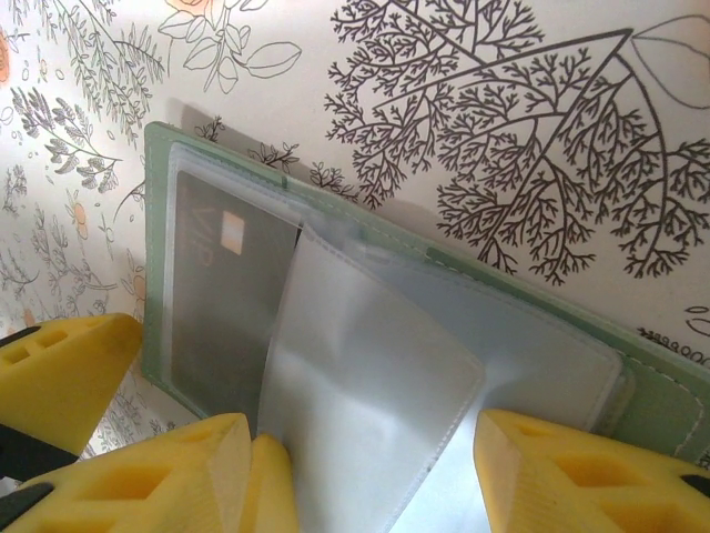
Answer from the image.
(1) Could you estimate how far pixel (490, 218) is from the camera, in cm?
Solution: It's about 9cm away.
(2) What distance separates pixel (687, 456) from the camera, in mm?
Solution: Close to 74mm.
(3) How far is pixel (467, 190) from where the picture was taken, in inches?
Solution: It's roughly 4in from the lens.
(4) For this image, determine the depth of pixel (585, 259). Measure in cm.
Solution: Estimated at 8cm.
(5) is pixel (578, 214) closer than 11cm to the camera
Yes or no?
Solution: yes
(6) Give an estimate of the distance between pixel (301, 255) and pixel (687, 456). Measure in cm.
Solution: 9cm
